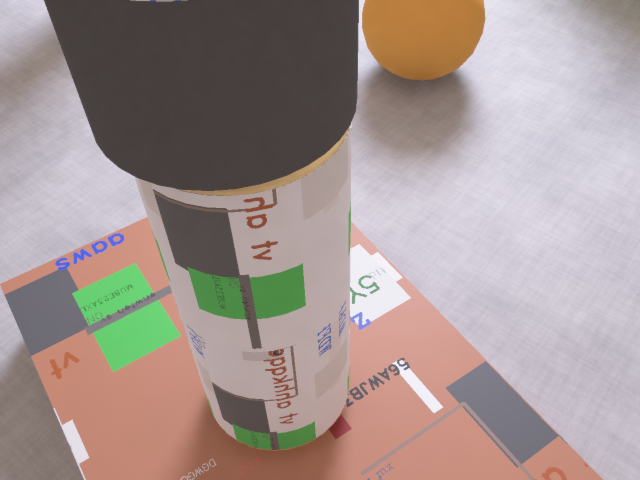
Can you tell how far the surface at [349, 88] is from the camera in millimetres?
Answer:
134 mm.
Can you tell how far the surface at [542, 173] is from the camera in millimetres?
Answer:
371 mm.
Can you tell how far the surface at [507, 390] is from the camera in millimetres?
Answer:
246 mm.
